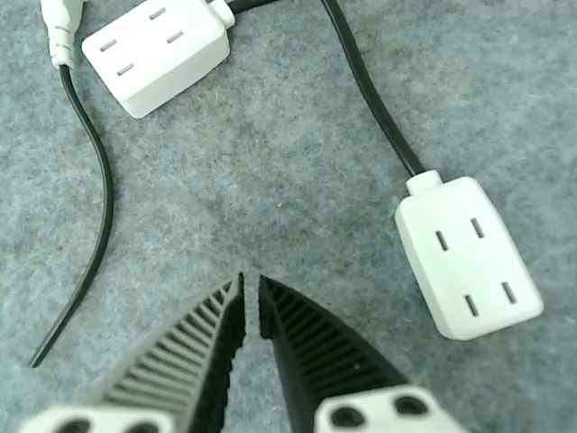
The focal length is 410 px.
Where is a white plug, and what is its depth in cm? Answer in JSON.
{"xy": [473, 279], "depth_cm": 13.4}
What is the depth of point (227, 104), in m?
0.180
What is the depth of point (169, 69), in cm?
16.5
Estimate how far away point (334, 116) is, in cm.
17.6
